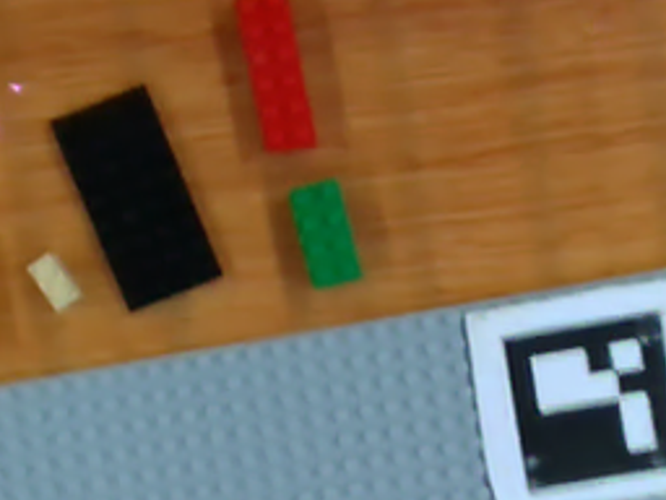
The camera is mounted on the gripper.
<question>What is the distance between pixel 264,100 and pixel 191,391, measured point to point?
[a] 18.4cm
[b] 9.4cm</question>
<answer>[b] 9.4cm</answer>
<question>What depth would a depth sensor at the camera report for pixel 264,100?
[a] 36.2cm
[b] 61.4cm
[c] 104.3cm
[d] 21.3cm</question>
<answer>[a] 36.2cm</answer>
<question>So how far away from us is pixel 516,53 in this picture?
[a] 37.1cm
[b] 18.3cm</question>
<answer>[a] 37.1cm</answer>
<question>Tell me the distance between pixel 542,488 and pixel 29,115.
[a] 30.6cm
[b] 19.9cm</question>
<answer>[b] 19.9cm</answer>
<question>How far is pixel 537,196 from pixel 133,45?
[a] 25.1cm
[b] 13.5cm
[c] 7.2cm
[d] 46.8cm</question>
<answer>[b] 13.5cm</answer>
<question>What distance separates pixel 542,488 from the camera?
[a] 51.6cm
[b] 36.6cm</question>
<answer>[b] 36.6cm</answer>
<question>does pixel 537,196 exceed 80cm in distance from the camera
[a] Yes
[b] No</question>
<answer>[b] No</answer>
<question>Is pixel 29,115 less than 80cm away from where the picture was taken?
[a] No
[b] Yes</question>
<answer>[b] Yes</answer>
